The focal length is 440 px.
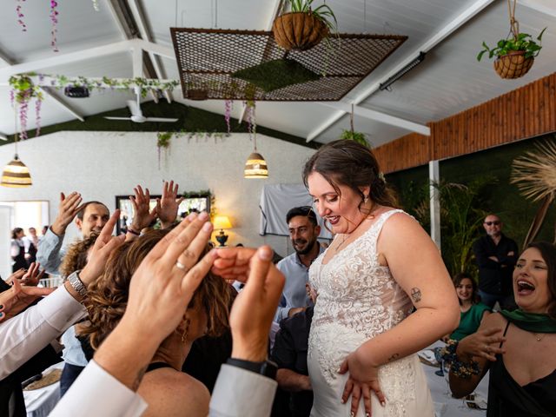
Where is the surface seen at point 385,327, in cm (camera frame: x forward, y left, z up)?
(131, -32, -36)

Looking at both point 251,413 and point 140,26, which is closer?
point 251,413

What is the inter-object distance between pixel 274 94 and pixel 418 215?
12.3 feet

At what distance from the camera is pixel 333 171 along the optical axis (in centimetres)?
144

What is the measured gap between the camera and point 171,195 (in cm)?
198

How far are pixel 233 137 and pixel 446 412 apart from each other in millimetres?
9625

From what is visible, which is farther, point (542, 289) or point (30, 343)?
point (542, 289)

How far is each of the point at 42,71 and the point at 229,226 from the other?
4.94 meters

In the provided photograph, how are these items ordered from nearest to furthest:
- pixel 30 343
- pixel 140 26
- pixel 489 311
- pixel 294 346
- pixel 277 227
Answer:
pixel 30 343 < pixel 294 346 < pixel 489 311 < pixel 140 26 < pixel 277 227

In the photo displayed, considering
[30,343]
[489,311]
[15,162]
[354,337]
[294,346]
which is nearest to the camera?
[30,343]

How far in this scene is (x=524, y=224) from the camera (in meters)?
5.63

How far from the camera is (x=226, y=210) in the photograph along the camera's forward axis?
10.9 metres

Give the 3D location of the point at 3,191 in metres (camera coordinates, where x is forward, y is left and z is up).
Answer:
(10.22, 6.45, 0.40)

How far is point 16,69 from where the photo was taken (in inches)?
247

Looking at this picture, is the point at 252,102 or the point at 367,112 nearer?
the point at 252,102

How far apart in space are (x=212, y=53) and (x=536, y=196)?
4197 millimetres

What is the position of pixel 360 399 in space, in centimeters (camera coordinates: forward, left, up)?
(128, -24, -56)

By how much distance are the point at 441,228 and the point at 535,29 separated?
12.5ft

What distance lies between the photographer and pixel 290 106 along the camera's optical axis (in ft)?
28.9

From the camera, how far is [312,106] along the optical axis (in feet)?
27.7

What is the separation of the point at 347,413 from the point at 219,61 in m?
4.24

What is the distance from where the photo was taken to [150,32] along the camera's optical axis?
23.8 feet

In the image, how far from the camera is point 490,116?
5.68 meters
